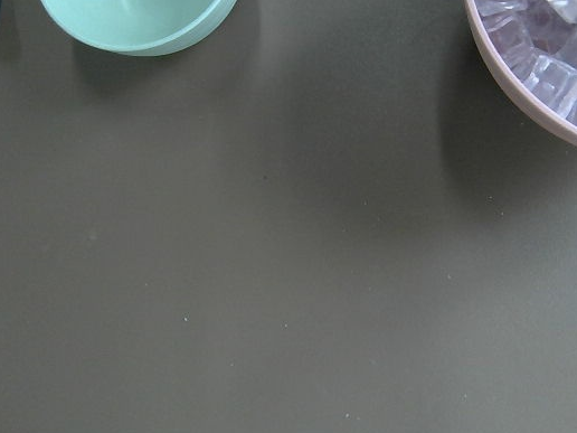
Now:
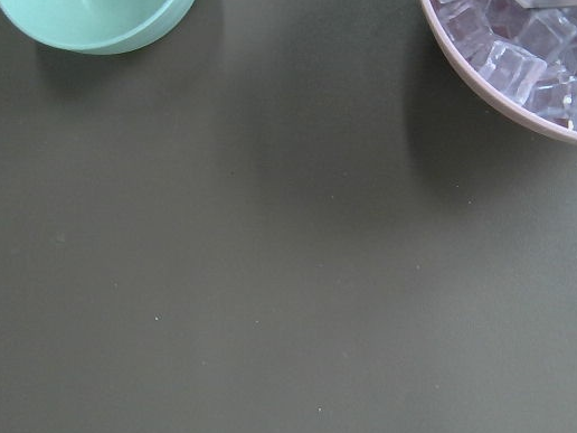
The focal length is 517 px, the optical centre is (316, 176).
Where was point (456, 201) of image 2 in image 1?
[489, 213]
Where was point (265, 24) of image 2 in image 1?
[302, 30]
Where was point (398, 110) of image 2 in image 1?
[432, 119]
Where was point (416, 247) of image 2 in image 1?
[447, 257]
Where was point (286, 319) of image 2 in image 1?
[315, 324]
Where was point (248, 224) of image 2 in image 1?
[279, 228]
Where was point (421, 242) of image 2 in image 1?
[452, 252]
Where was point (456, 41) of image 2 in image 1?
[499, 54]
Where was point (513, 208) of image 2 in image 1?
[546, 221]
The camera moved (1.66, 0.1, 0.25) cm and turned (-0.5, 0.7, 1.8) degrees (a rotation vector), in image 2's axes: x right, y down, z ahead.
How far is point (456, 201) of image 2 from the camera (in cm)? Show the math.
Match in image 1: (489, 213)
Lens distortion: small
Without the rotation = (489, 213) rotated by (0.5, -0.7, -1.8) degrees = (483, 203)
Parallax in x = 483 − 456 = 27 px
Pixels from centre = 483 − 316 = 167 px
Depth = (focal length × move right − pixels from centre × move ahead) / parallax = (517 × 1.66 − 167 × 0.25) / 27 = (858.22 − 41.75) / 27 = 816.47 / 27 = 30.2 cm
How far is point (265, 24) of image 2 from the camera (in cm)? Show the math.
Match in image 1: (302, 30)
Lens distortion: small
Without the rotation = (302, 30) rotated by (0.5, -0.7, -1.8) degrees = (291, 26)
Parallax in x = 291 − 265 = 26 px
Pixels from centre = 291 − 316 = -25 px
Depth = (focal length × move right − pixels from centre × move ahead) / parallax = (517 × 1.66 − (-25) × 0.25) / 26 = (858.22 − (-6.25)) / 26 = 864.47 / 26 = 33.2 cm
